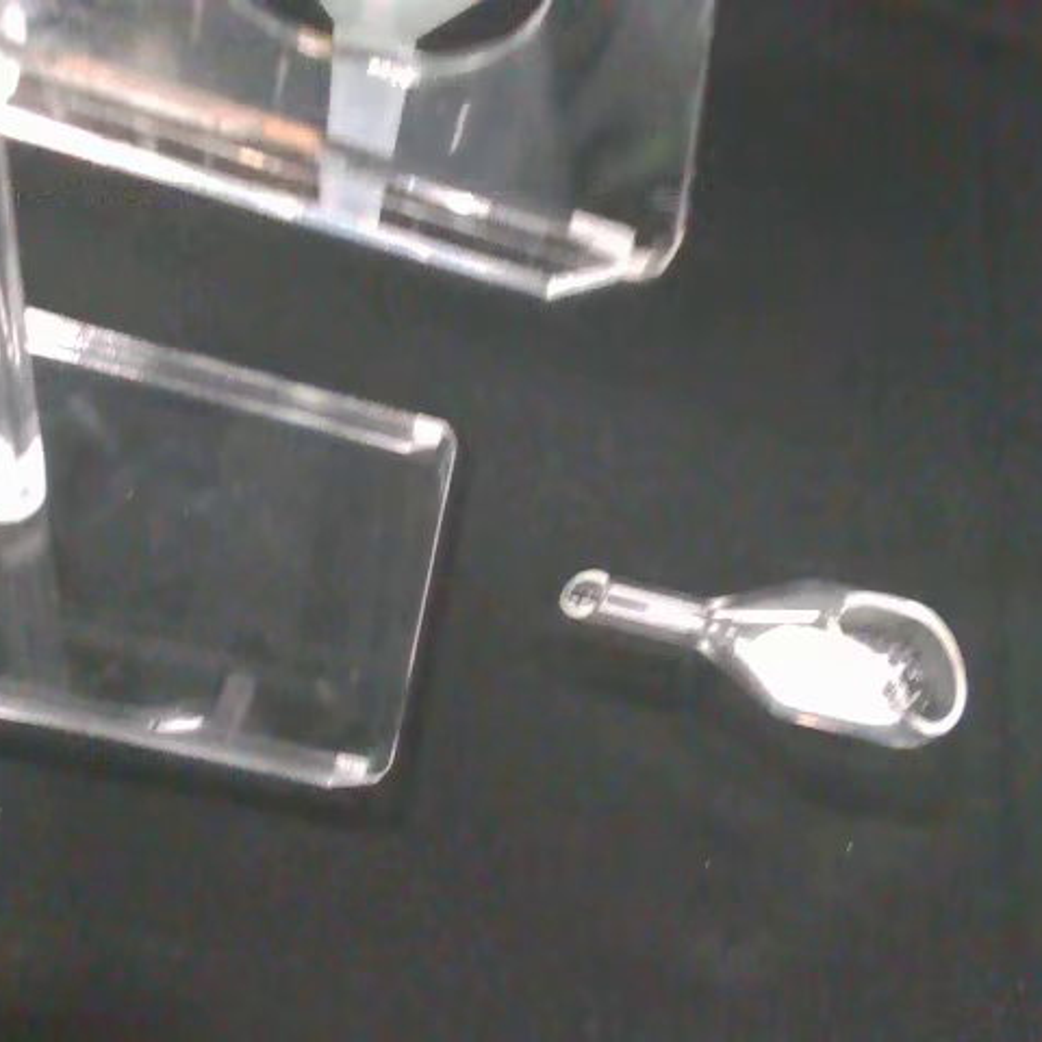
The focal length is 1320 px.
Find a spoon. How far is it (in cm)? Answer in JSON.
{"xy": [823, 661], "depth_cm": 33.4}
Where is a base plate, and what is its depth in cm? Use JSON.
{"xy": [222, 576], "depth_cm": 31.3}
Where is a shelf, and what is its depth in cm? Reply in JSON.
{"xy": [550, 187], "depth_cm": 15.4}
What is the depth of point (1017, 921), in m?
0.330
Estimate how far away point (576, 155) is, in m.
0.155
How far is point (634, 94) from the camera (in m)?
0.157
